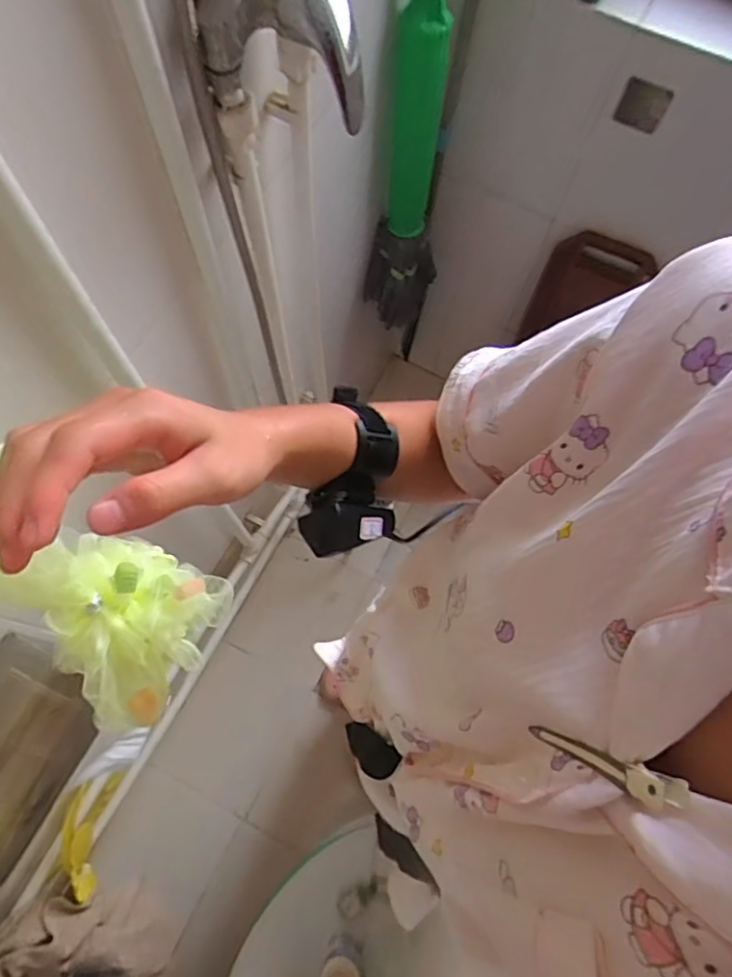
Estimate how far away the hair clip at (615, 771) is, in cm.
23.6
